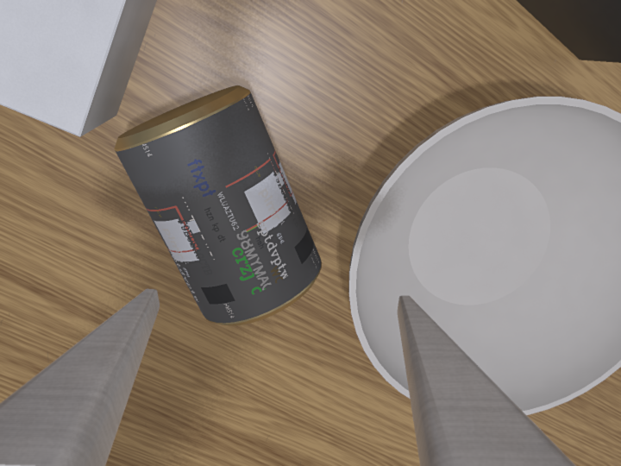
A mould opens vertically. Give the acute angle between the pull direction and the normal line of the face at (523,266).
0 degrees

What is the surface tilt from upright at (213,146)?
70 degrees

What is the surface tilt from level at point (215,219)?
1 degree

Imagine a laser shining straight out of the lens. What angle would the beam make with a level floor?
69 degrees

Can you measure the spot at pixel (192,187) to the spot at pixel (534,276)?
24.1 cm

